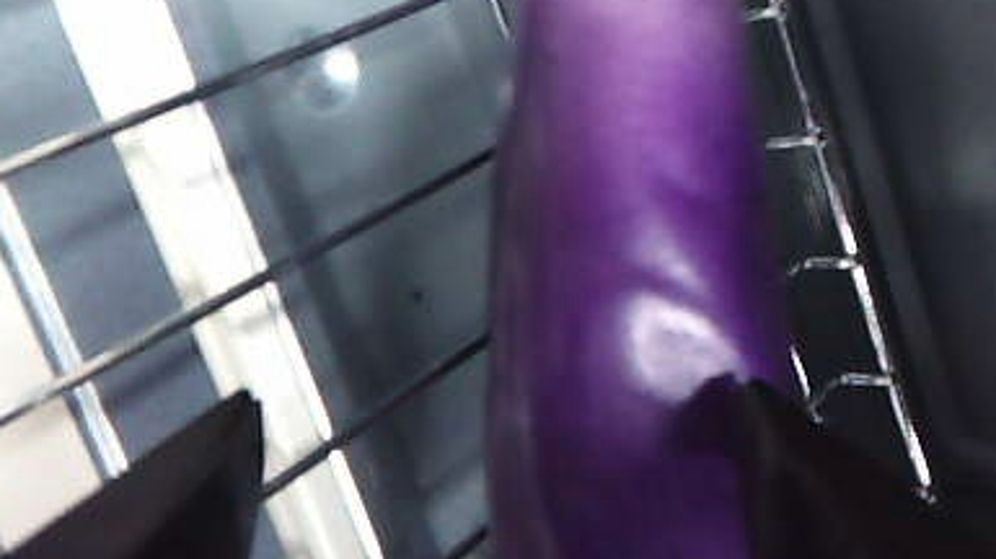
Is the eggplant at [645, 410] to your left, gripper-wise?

No

